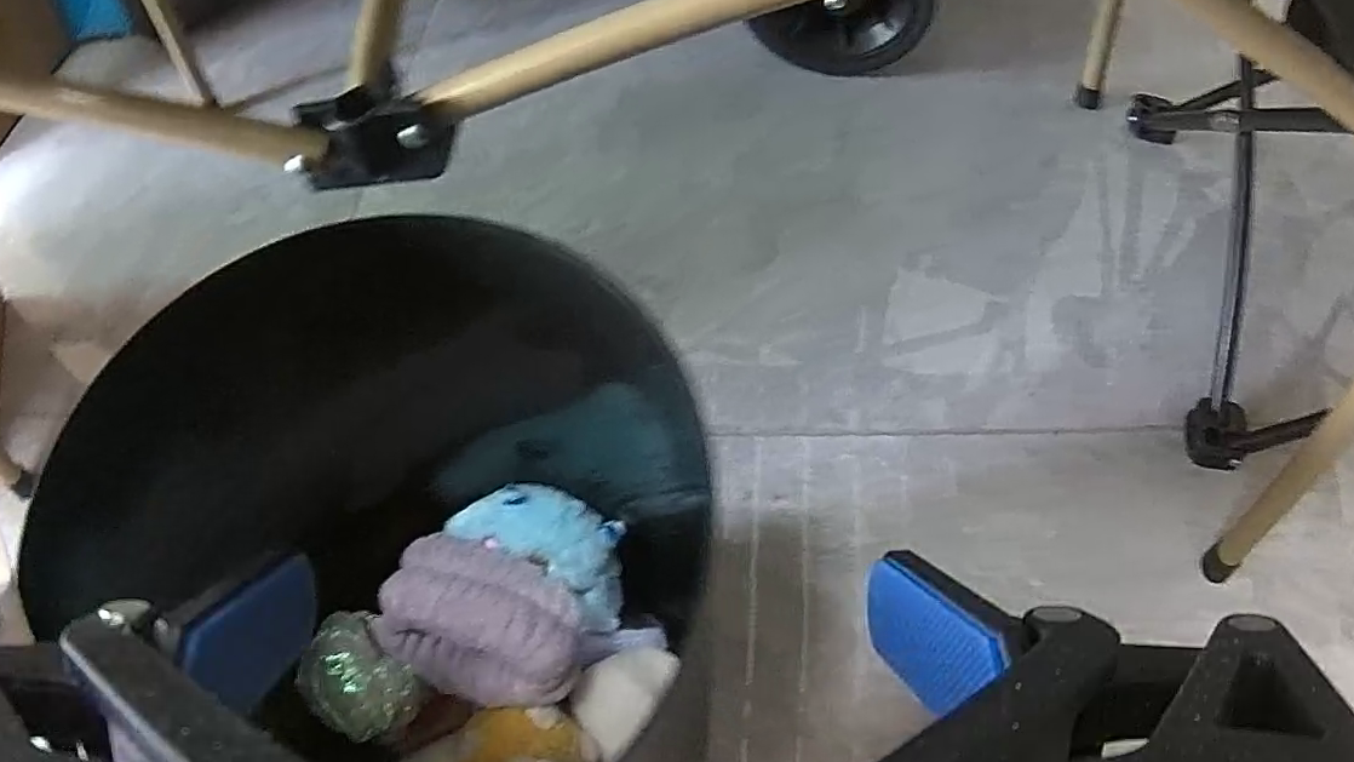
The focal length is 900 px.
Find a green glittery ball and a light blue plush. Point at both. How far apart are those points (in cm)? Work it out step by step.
Green glittery ball: pixel (357, 680), depth ≈ 39.4 cm
Light blue plush: pixel (539, 534), depth ≈ 40.8 cm
Difference across the image ≈ 11.1 cm
Depth difference = 40.8 − 39.4 = 1.4 cm
Distance = √(difference across the image² + depth difference²) = √(11.1² + 1.4²) = 11.2 cm
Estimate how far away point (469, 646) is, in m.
0.38
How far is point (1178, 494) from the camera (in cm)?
47.1
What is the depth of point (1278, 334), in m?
0.52
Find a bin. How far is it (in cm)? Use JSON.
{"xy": [303, 347], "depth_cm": 33.3}
